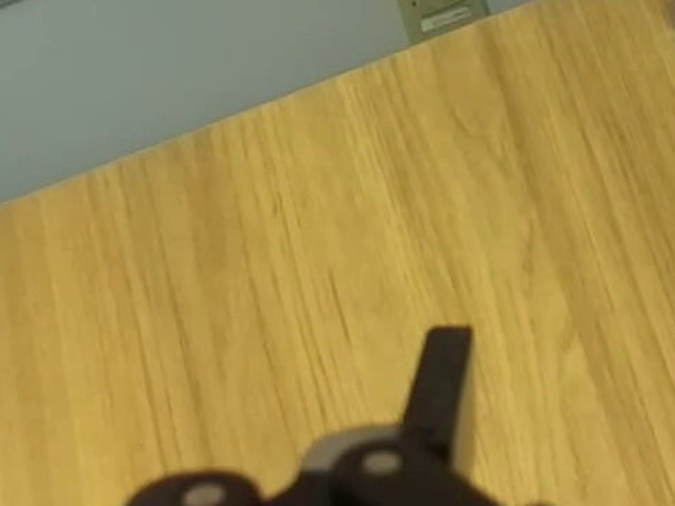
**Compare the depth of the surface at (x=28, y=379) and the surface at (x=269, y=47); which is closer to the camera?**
the surface at (x=28, y=379)

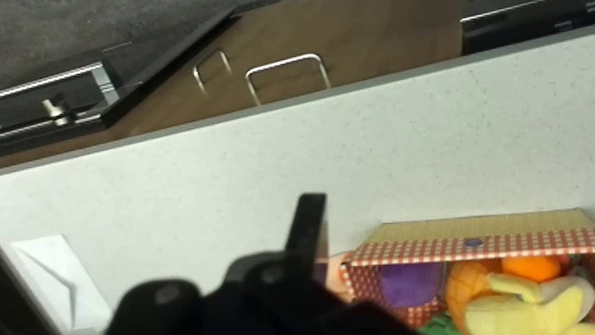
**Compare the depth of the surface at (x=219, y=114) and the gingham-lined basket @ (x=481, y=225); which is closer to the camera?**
the gingham-lined basket @ (x=481, y=225)

